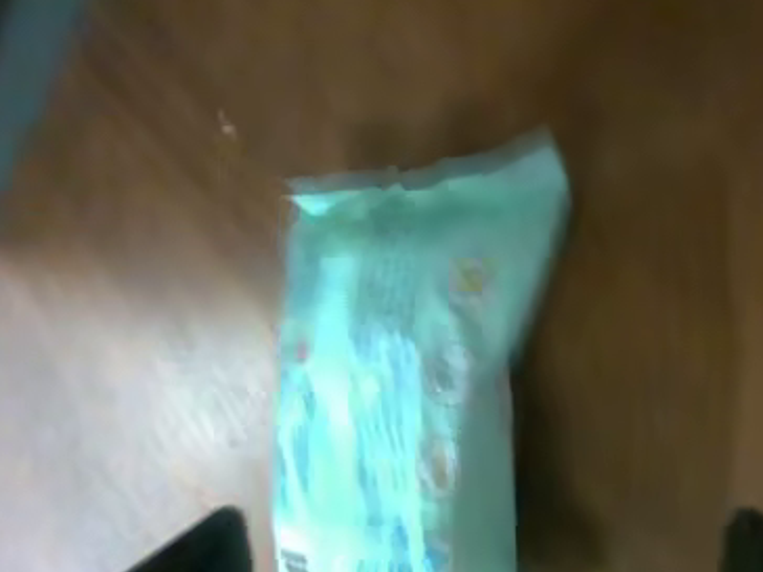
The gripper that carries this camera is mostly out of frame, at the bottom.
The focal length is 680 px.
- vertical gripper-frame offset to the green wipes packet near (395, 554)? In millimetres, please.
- 41 millimetres down
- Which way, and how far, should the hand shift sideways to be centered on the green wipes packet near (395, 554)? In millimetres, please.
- 18 millimetres left
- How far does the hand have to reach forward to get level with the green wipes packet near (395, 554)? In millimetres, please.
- about 39 millimetres
